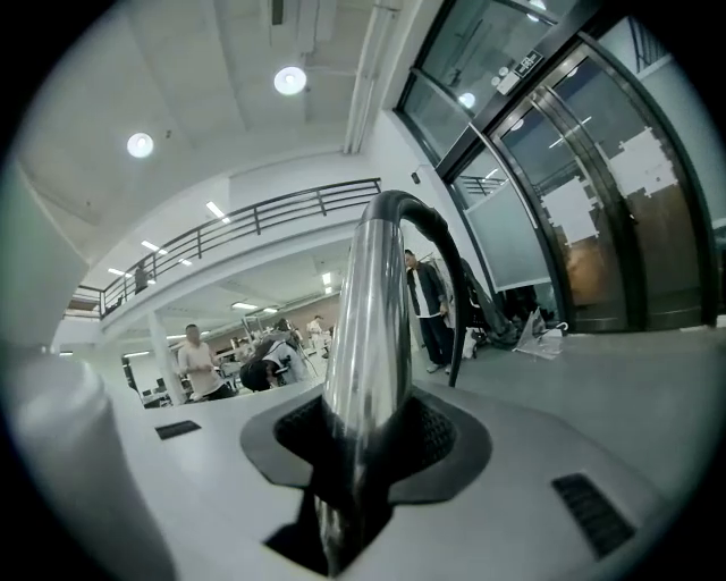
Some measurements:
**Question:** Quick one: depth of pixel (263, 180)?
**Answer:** ~2.84m

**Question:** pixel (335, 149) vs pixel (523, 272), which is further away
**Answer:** pixel (335, 149)

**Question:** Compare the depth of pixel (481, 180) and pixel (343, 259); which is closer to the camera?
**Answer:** pixel (481, 180)

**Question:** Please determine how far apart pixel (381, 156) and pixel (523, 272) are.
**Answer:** ~3.22m

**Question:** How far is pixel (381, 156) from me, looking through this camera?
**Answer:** ~2.88m

